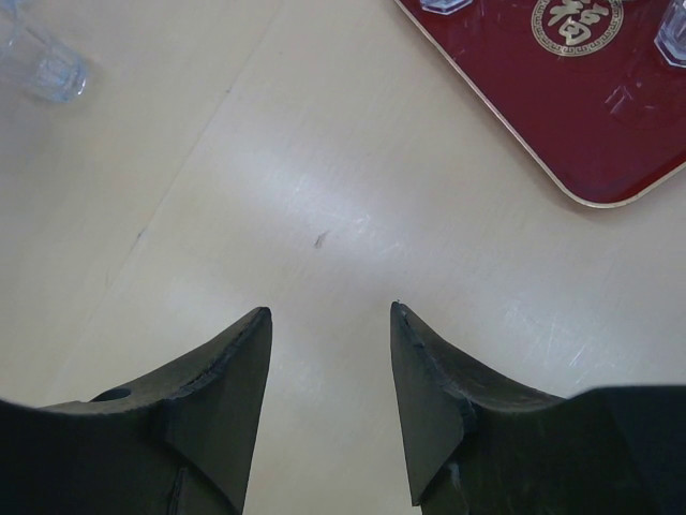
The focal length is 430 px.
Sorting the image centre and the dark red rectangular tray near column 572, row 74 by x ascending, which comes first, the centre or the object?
the centre

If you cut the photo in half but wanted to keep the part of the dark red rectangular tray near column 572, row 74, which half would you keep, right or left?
right

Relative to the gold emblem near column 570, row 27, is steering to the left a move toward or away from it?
away from

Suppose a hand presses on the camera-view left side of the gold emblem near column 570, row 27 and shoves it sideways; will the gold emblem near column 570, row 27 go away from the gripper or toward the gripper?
away from the gripper

